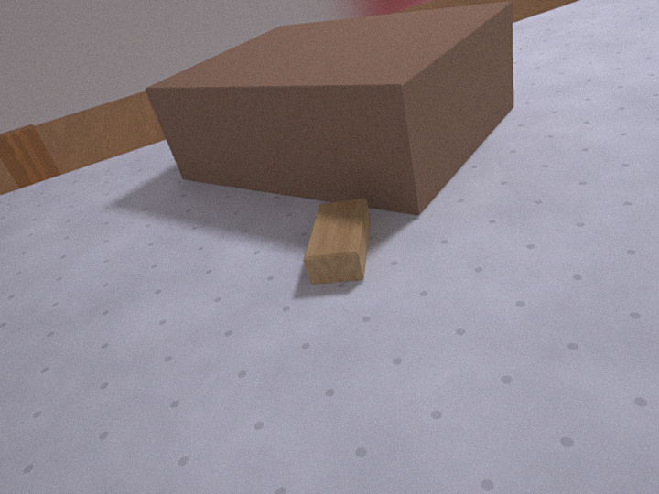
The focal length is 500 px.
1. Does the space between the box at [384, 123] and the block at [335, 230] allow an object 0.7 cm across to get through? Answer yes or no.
yes
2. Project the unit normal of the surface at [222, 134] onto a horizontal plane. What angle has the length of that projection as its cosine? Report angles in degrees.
0
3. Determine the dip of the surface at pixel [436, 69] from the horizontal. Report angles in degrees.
90
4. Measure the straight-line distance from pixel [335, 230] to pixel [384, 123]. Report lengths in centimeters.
6.7
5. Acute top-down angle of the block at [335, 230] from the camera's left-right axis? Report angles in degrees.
82
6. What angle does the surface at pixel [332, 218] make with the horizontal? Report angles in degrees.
0
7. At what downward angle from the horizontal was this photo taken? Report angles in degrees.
33
